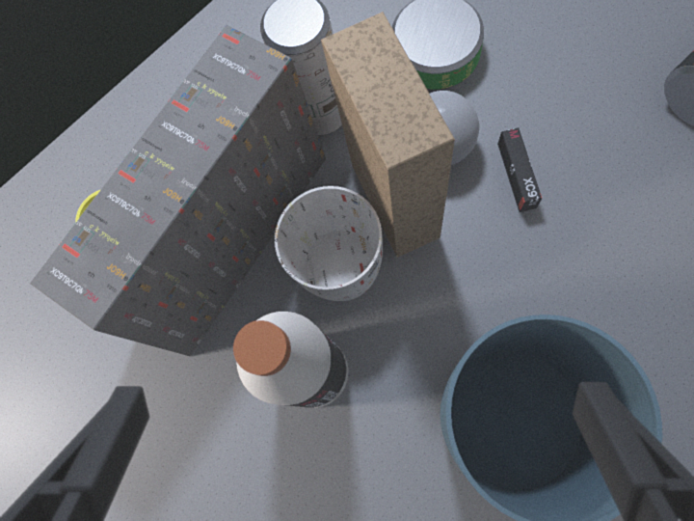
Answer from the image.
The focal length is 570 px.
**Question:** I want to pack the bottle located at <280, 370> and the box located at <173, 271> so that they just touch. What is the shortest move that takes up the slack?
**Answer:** about 7.0 cm

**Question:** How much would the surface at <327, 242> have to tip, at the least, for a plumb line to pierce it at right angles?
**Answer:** about 0°

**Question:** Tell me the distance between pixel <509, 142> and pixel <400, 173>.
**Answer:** about 19.8 cm

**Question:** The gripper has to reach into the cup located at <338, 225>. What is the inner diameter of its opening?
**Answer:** about 7.7 cm

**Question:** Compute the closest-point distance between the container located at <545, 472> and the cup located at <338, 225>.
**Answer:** about 9.0 cm

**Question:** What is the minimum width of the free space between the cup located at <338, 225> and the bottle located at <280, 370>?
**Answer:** about 2.5 cm

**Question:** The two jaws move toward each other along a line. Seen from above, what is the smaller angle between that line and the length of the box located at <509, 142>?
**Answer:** about 79°

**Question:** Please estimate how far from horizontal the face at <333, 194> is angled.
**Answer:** about 89°

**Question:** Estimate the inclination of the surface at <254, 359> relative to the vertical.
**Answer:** about 90°

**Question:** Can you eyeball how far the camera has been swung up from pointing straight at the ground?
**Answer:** about 17°

